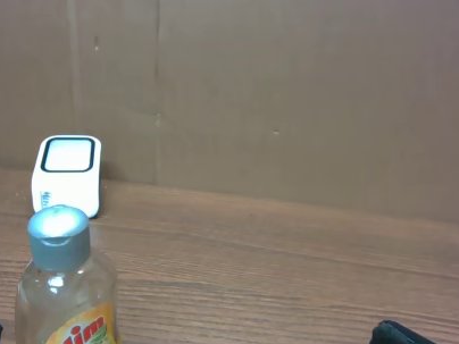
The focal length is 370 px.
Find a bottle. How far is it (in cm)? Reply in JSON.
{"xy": [67, 336], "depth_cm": 20.4}
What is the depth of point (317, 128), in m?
0.567
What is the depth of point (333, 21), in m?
0.505
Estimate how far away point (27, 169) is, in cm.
68.7
